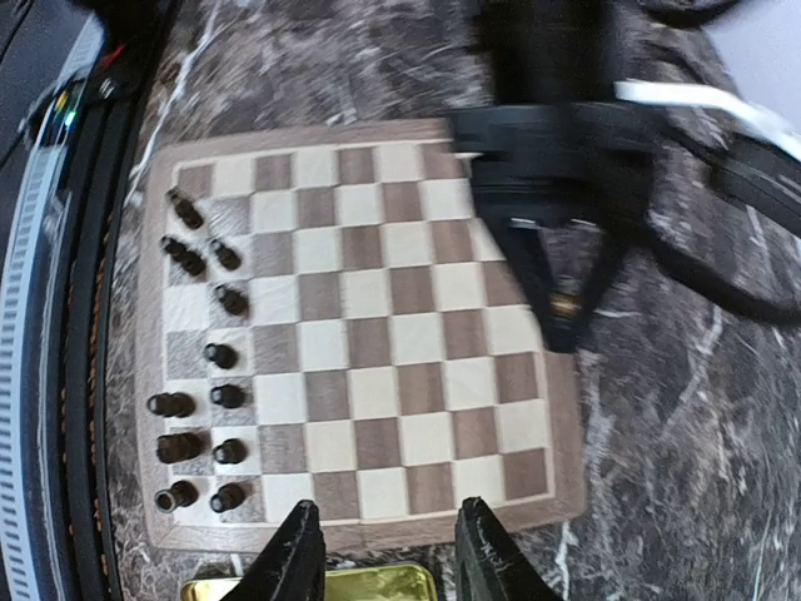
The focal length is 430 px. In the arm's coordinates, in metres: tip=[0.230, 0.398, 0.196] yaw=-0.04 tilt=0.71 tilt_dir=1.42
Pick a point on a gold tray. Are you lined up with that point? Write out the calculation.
Gold tray: pixel (404, 581)
Spot straight below the gripper: (367, 457)
Offset right in the picture ≈ 0.026 m
Offset up in the picture ≈ -0.092 m
Picture right, in the arm's axes = (cos(yaw), sin(yaw)) = (cos(-0.04), sin(-0.04)) = (0.999, -0.040)
Picture up, in the arm's axes = (-sin(yaw), cos(yaw)) = (0.040, 0.999)
Move = offset right × picture right + offset up × picture up = 0.026 × (0.999, -0.040) + (-0.092) × (0.040, 0.999) = (0.022, -0.093) m
Target = tip + move = (0.230, 0.398) + (0.022, -0.093) = (0.252, 0.305) m
Distance to move = √(0.022² + (-0.093)²) = 0.096 m
Lined up (within 0.02 m)? 0.096 ≥ 0.02, so no
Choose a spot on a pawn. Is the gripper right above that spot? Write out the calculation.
Pawn: pixel (229, 259)
Spot straight below the gripper: (367, 457)
Offset right in the picture ≈ -0.089 m
Offset up in the picture ≈ 0.121 m
Picture right, in the arm's axes = (cos(yaw), sin(yaw)) = (cos(-0.04), sin(-0.04)) = (0.999, -0.040)
Picture up, in the arm's axes = (-sin(yaw), cos(yaw)) = (0.040, 0.999)
Move = offset right × picture right + offset up × picture up = -0.089 × (0.999, -0.040) + 0.121 × (0.040, 0.999) = (-0.084, 0.124) m
Target = tip + move = (0.230, 0.398) + (-0.084, 0.124) = (0.146, 0.522) m
Distance to move = √((-0.084)² + 0.124²) = 0.150 m
Lined up (within 0.02 m)? 0.150 ≥ 0.02, so no
